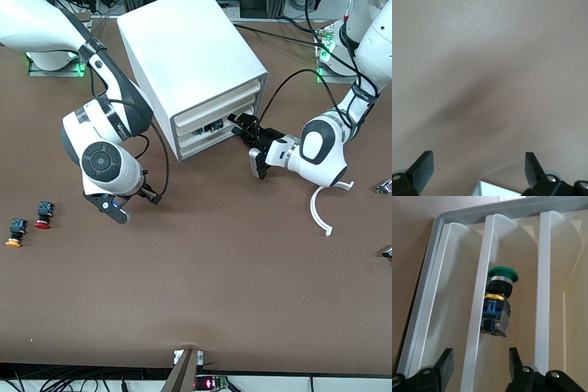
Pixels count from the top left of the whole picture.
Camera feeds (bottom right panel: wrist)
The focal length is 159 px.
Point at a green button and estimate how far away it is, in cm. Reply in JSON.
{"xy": [497, 301], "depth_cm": 17.4}
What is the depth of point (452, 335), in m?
0.22
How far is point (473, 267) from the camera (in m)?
0.28
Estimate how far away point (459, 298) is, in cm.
24.1
